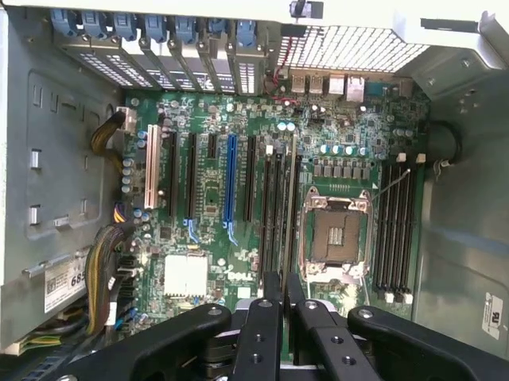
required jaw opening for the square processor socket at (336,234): 4.8 cm.
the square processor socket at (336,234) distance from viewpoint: 33.5 cm.
